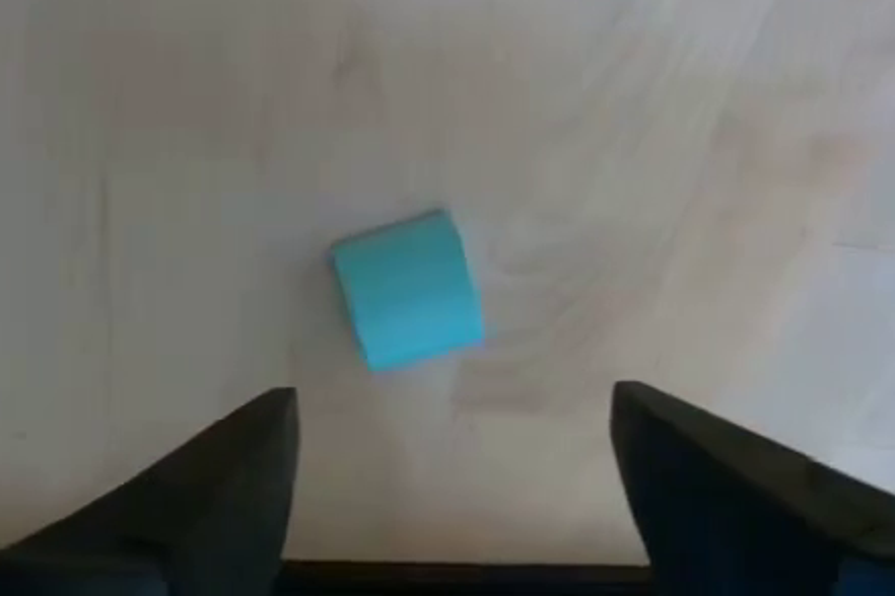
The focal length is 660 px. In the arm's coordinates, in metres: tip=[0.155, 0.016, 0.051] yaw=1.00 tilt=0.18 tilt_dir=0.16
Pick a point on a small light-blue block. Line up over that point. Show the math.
Small light-blue block: at (408, 288)
Spot straight below the gripper: (405, 282)
Gap right in the image ≈ 0.001 m
Gap up in the image ≈ -0.002 m
Image right, in the arm's axes = (cos(yaw), sin(yaw)) = (cos(1.00), sin(1.00)) = (0.540, 0.841)
Image up, in the arm's axes = (-sin(yaw), cos(yaw)) = (-0.841, 0.540)
Move = gap right · image right + gap up · image up = 0.001 · (0.540, 0.841) + (-0.002) · (-0.841, 0.540) = (0.002, 0.000) m
Goal = tip + move = (0.155, 0.016) + (0.002, 0.000) = (0.157, 0.016) m
Length of the move = √(0.002² + 0.000²) = 0.002 m
Lined up before moving (within 0.02 m)? 0.002 < 0.02, so yes
